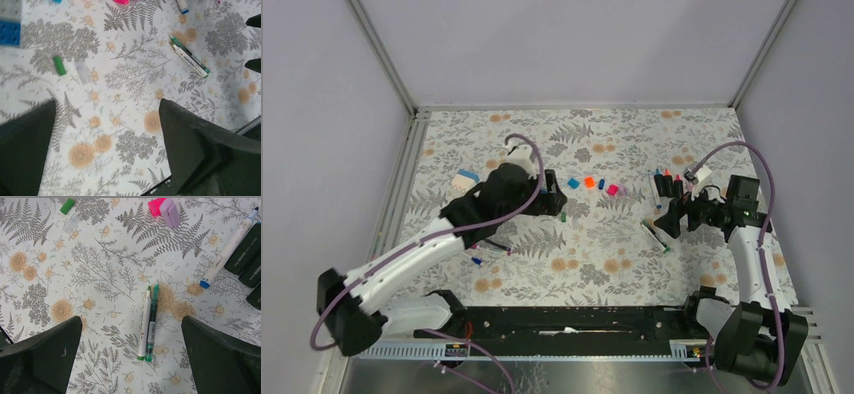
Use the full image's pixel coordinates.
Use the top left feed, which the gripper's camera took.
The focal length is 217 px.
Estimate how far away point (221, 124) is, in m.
0.474
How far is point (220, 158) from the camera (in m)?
0.069
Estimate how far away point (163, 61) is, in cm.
42.9
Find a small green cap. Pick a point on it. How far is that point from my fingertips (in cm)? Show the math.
Where the fingertips would meet: at (108, 105), depth ≈ 14.9 cm
Small green cap: at (59, 66), depth ≈ 34.1 cm
Forward = object depth - fingertip depth = 34.1 - 14.9 = 19.2 cm
Right of the fingertips ≈ -8.1 cm
Down from the fingertips ≈ -3.7 cm
Distance = sqrt(forward^2 + right^2 + down^2) = sqrt(19.2^2 + (-8.1)^2 + (-3.7)^2) = 21.2 cm
